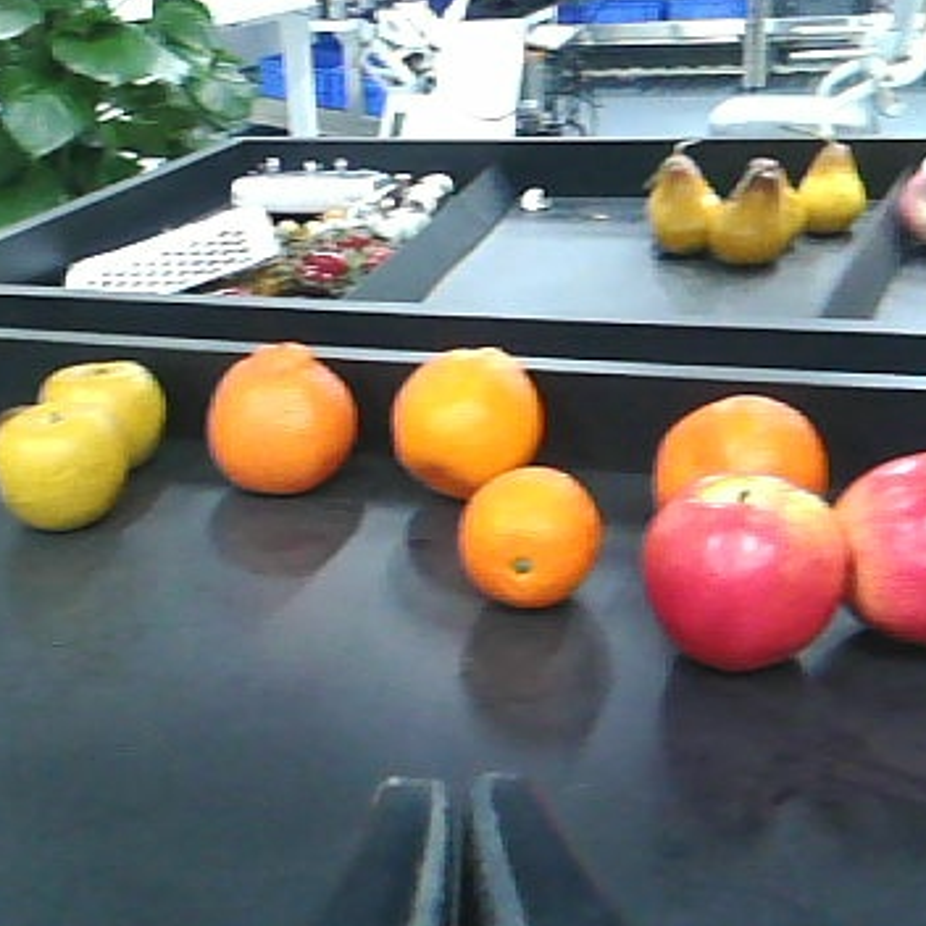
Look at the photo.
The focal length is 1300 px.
1. Check whether the apple @ 743,553 measures more than 3 inches from side to side.
[A] Yes
[B] No
A
2. What's the camera depth reading for the apple @ 743,553?
[A] 15.1 inches
[B] 23.4 inches
B
